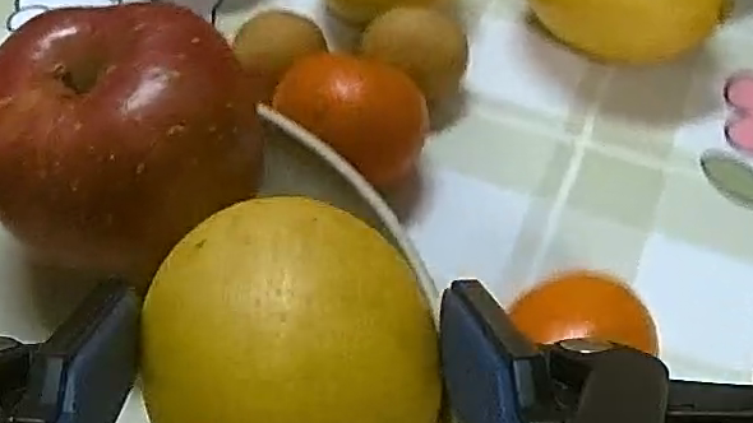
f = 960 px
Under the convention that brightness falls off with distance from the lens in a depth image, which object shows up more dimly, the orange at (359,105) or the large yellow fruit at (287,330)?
The orange
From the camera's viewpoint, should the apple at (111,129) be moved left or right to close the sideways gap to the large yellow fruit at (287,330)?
Right
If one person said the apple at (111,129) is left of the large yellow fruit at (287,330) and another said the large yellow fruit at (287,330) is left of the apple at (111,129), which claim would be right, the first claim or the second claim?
The first claim
